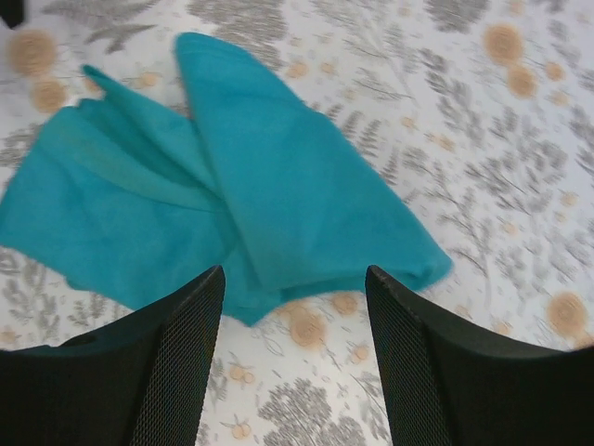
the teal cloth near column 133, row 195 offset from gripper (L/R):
Left by 12 cm
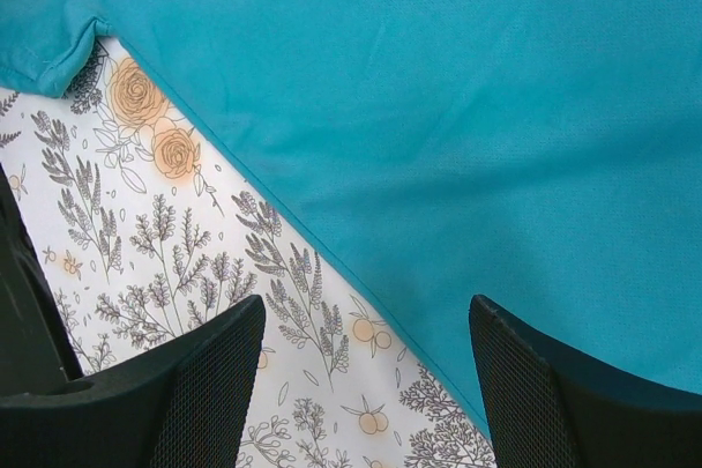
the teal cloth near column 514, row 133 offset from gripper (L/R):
Right by 6 cm
